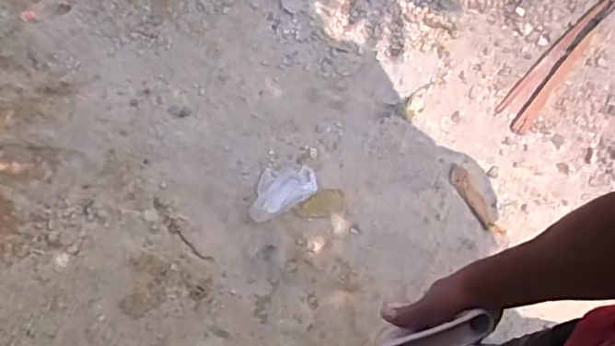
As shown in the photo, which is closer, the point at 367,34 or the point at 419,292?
the point at 419,292

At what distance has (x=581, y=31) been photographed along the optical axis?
169.3 cm

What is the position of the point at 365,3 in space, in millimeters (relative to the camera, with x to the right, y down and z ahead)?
(166, -491, 1698)

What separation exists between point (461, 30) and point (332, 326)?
3.000 ft

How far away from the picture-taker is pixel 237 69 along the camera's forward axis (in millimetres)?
1665

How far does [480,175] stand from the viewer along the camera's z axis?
5.253 ft

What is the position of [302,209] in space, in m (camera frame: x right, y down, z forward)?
(-0.013, 0.093, 1.506)

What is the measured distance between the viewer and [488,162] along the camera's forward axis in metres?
1.619

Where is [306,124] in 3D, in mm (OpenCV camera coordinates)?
(-4, -133, 1623)

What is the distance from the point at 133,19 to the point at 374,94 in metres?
0.719

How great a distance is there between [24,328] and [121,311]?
21.0cm

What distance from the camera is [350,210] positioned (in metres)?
1.541

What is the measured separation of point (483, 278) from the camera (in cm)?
67.6

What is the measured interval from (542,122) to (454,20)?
38.7 centimetres

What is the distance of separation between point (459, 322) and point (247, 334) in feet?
2.678

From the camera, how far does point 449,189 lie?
1.584 m

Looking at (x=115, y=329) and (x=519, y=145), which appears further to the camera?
(x=519, y=145)

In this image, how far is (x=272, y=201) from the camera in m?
1.505

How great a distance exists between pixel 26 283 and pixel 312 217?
0.702 metres

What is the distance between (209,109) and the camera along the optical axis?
1.628 metres

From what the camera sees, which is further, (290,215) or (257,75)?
(257,75)
